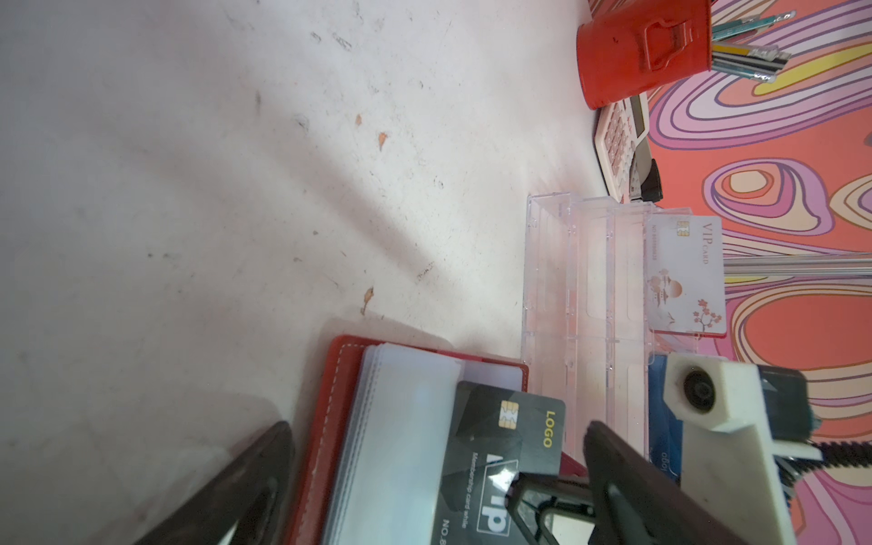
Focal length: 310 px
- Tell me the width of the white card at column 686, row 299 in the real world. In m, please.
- 0.064 metres
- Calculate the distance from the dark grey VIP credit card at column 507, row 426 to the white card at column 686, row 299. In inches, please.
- 8.4 inches
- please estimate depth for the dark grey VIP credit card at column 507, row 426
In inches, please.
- 5.6 inches
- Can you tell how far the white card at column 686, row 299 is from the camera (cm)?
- 25.6 centimetres
